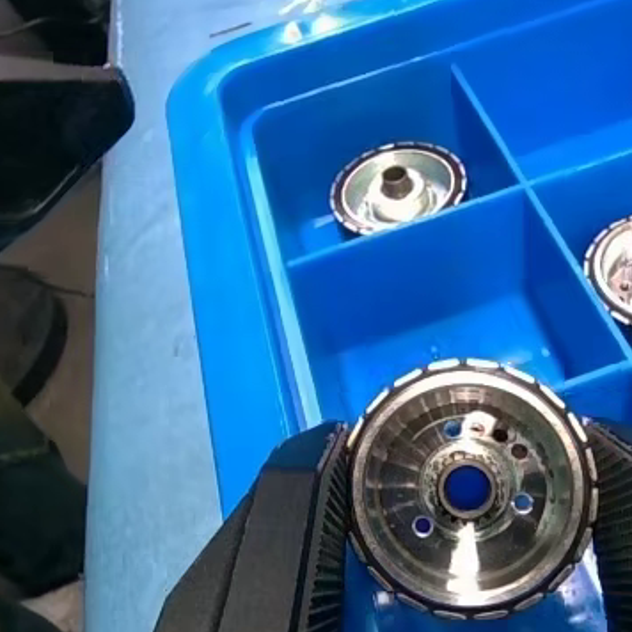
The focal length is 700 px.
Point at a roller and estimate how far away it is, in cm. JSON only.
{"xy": [474, 490], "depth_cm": 9.8}
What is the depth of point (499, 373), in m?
0.100
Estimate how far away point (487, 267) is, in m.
0.169
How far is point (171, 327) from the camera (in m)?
0.203
